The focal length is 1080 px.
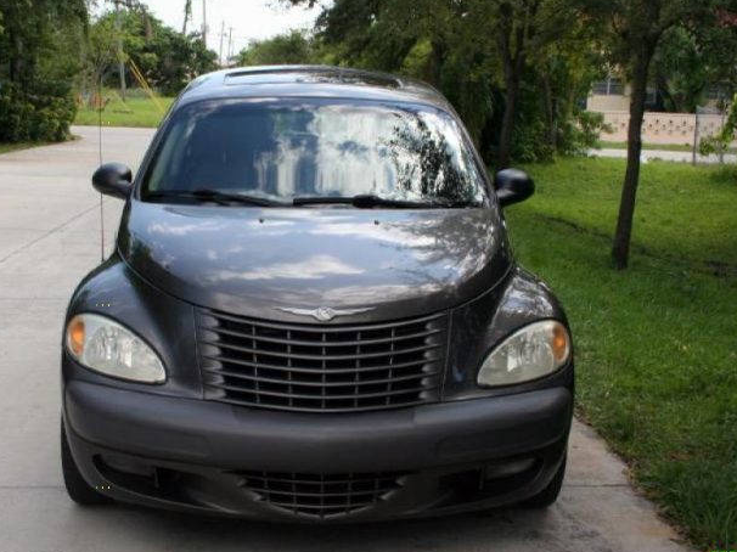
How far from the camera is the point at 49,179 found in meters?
18.0

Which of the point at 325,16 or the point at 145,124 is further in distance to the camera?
the point at 145,124

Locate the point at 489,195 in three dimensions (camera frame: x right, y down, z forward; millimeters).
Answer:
(598, -400, 5352)

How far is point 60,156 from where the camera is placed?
23460 mm

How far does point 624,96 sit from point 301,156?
45.2 meters

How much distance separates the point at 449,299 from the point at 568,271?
21.1 ft

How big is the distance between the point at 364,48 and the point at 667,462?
21.3 metres

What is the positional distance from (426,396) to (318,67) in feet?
10.0

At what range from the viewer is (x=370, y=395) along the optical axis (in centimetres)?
391

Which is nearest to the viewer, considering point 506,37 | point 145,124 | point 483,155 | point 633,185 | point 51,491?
point 51,491

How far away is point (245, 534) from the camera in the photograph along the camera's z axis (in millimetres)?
4244

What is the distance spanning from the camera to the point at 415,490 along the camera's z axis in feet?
12.9

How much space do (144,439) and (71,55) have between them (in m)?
27.0

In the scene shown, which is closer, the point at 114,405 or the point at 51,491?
the point at 114,405

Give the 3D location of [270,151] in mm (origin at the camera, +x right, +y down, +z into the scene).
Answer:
(-477, -607, 5239)

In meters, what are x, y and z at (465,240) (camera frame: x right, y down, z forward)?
(0.41, -0.15, 4.58)

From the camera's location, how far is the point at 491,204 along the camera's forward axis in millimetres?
5213

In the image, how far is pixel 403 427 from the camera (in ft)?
12.6

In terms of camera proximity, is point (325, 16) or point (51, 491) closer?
point (51, 491)

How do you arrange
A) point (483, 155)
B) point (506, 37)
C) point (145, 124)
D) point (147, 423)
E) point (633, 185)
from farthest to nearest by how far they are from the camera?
point (145, 124) > point (483, 155) > point (506, 37) > point (633, 185) > point (147, 423)

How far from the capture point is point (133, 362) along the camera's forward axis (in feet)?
13.1

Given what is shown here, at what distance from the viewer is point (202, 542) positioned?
13.7 feet

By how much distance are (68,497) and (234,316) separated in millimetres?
1245
